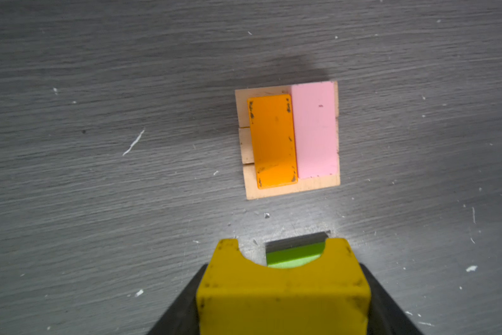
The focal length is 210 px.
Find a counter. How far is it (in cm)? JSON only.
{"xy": [101, 72], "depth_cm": 14.6}
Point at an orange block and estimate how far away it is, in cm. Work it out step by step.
Pixel: (274, 140)
Opposite edges: (252, 143), (294, 139)
Apparent size = sqrt((294 - 252)**2 + (143 - 139)**2) = 42 px
Actual size ~ 2.9 cm
Depth = focal length * actual size / apparent size = 210 * 2.9 / 42 = 14.5 cm
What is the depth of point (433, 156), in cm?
19.6
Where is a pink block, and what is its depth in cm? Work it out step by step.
Pixel: (315, 128)
Opposite edges: (294, 132), (337, 128)
Apparent size = sqrt((337 - 294)**2 + (132 - 128)**2) = 43 px
Actual size ~ 3.0 cm
Depth = focal length * actual size / apparent size = 210 * 3.0 / 43 = 14.7 cm
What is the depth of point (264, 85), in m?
0.164
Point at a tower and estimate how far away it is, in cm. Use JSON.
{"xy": [295, 139], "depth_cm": 14.4}
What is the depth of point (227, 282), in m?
0.075
